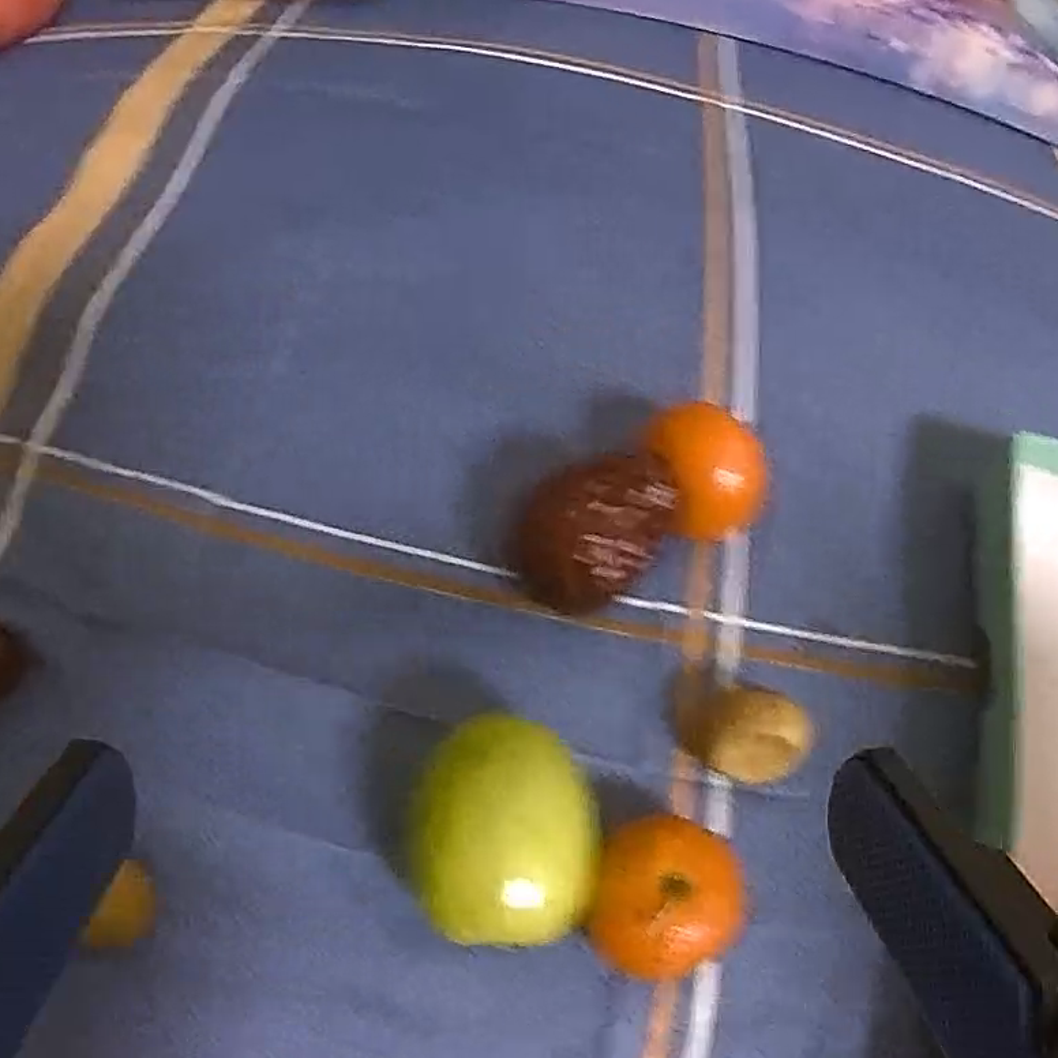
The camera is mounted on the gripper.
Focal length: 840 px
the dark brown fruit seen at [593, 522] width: 39 mm
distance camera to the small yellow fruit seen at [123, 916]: 152 mm
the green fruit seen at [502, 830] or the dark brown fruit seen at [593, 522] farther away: the dark brown fruit
